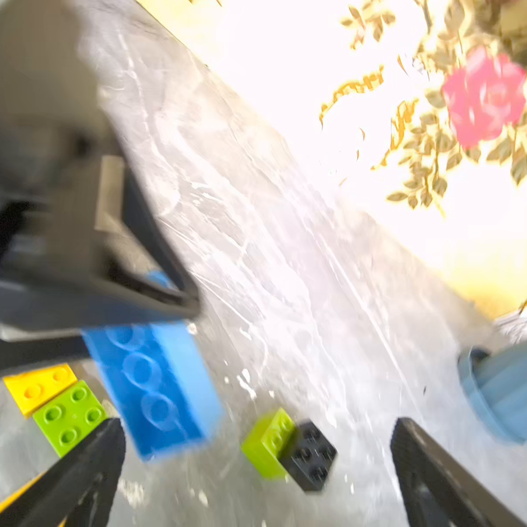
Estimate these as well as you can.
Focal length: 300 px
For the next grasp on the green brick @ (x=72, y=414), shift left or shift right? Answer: Left.
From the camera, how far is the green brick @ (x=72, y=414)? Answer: 19 cm.
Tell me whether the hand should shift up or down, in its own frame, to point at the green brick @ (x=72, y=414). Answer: Down.
